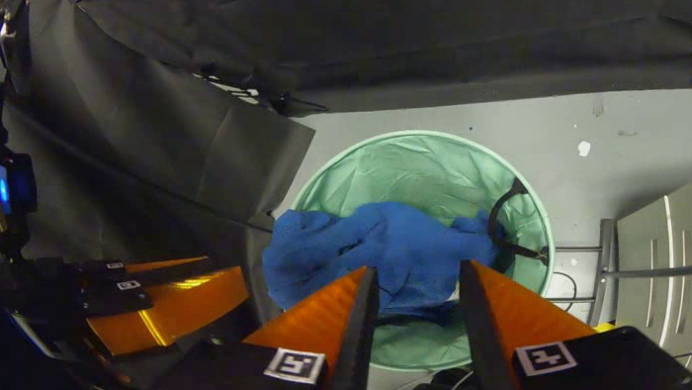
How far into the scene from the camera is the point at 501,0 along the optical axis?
53.3 centimetres

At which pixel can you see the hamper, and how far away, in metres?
[414,154], 0.522 metres

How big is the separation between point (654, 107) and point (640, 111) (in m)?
0.063

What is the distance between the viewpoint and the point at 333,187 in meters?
0.550

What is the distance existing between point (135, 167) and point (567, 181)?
132.6cm

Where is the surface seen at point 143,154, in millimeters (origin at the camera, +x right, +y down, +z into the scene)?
(-622, -99, 823)

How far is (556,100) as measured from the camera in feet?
2.842

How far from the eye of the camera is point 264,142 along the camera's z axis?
1.206 meters

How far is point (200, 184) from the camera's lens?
101.2 centimetres

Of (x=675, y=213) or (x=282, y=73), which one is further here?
(x=282, y=73)

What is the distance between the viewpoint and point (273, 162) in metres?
1.246

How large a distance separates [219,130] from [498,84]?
982mm

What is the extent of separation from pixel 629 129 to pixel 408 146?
81.0cm

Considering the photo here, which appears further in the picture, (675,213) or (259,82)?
(259,82)

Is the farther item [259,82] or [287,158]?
[287,158]

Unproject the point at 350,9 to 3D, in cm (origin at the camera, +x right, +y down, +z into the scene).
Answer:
(-0.8, -50.5, 65.4)

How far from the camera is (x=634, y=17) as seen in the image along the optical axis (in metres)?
0.425

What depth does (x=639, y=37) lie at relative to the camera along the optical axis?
48.7 centimetres
